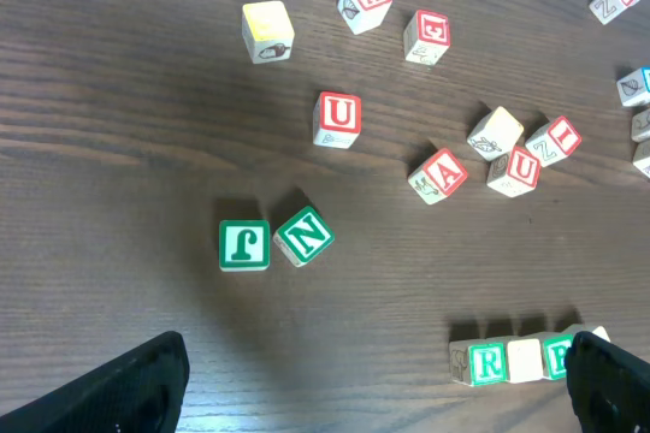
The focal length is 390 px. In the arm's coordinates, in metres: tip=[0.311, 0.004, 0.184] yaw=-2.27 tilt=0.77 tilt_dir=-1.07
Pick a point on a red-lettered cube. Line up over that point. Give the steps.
Red-lettered cube: at (337, 116)
Spot straight below the gripper: (280, 328)
Gap right in the picture ~ 0.027 m
Gap up in the picture ~ 0.151 m
Picture right, in the arm's axes = (cos(yaw), sin(yaw)) = (cos(-2.27), sin(-2.27)) = (-0.644, -0.765)
Picture up, in the arm's axes = (-sin(yaw), cos(yaw)) = (0.765, -0.644)
Move = gap right * picture right + gap up * picture up = 0.027 * (-0.644, -0.765) + 0.151 * (0.765, -0.644) = (0.098, -0.118) m
New position = tip + move = (0.311, 0.004) + (0.098, -0.118) = (0.409, -0.114) m
Length of the move = sqrt(0.098**2 + (-0.118)**2) = 0.153 m
Lined up before the move (within 0.02 m)? 0.153 >= 0.02, so no
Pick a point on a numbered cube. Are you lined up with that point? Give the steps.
Numbered cube: at (243, 242)
Spot straight below the gripper: (280, 328)
Gap right in the picture ~ -0.030 m
Gap up in the picture ~ 0.054 m
Picture right, in the arm's axes = (cos(yaw), sin(yaw)) = (cos(-2.27), sin(-2.27)) = (-0.644, -0.765)
Picture up, in the arm's axes = (-sin(yaw), cos(yaw)) = (0.765, -0.644)
Move = gap right * picture right + gap up * picture up = -0.030 * (-0.644, -0.765) + 0.054 * (0.765, -0.644) = (0.061, -0.012) m
New position = tip + move = (0.311, 0.004) + (0.061, -0.012) = (0.372, -0.008) m
Length of the move = sqrt(0.061**2 + (-0.012)**2) = 0.062 m
Lined up (within 0.02 m)? 0.062 >= 0.02, so no
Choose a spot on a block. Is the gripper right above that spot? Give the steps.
Block: at (495, 136)
Spot straight below the gripper: (280, 328)
Gap right in the picture ~ 0.165 m
Gap up in the picture ~ 0.158 m
Picture right, in the arm's axes = (cos(yaw), sin(yaw)) = (cos(-2.27), sin(-2.27)) = (-0.644, -0.765)
Picture up, in the arm's axes = (-sin(yaw), cos(yaw)) = (0.765, -0.644)
Move = gap right * picture right + gap up * picture up = 0.165 * (-0.644, -0.765) + 0.158 * (0.765, -0.644) = (0.015, -0.228) m
New position = tip + move = (0.311, 0.004) + (0.015, -0.228) = (0.326, -0.224) m
Length of the move = sqrt(0.015**2 + (-0.228)**2) = 0.228 m
Lined up (within 0.02 m)? 0.228 >= 0.02, so no
